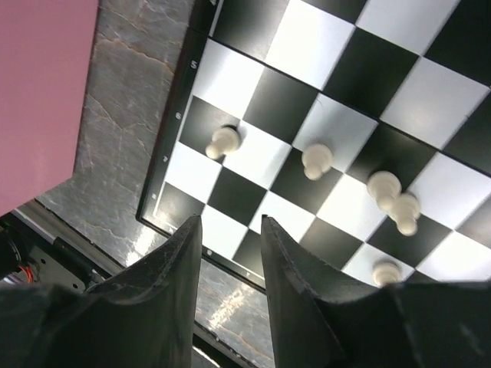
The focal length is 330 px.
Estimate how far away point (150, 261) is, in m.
0.093
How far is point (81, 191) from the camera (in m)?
0.276
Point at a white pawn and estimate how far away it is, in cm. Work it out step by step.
Location: (316, 156)
Endpoints: (306, 148), (326, 172)
Size in pixels = sqrt((326 - 306)^2 + (172 - 148)^2) = 31 px
Actual size: about 1.7 cm
Distance from the camera = focal length * actual size / size in pixels = 330 * 1.7 / 31 = 18.1 cm
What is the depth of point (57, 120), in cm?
21.6
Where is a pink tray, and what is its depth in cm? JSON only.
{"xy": [0, 50], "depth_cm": 15.5}
